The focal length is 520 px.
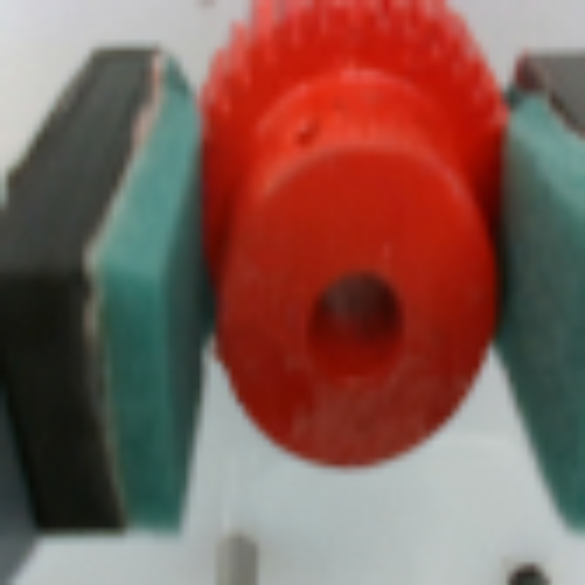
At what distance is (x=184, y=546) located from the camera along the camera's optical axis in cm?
29.9

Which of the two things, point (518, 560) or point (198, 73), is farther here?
point (518, 560)

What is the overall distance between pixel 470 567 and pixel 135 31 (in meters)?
0.38

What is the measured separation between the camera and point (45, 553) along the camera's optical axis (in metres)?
0.31

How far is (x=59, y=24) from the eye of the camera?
0.726 feet

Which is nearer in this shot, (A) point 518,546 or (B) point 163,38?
(B) point 163,38

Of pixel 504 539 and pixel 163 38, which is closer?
pixel 163 38

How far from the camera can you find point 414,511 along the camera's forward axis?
29.8cm

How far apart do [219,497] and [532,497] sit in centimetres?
19.7

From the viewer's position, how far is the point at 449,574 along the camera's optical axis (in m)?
0.32

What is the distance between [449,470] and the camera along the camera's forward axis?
0.29 m

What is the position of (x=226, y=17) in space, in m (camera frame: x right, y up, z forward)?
(-0.032, 0.129, 0.222)

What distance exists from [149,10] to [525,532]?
376 mm

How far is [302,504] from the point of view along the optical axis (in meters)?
0.29

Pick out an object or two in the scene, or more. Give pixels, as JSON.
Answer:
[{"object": "red gear", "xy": [351, 261]}]

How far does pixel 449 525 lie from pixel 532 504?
0.189ft

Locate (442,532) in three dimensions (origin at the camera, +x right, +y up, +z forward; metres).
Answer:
(0.093, -0.151, 0.304)

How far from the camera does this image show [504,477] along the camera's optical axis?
298 millimetres
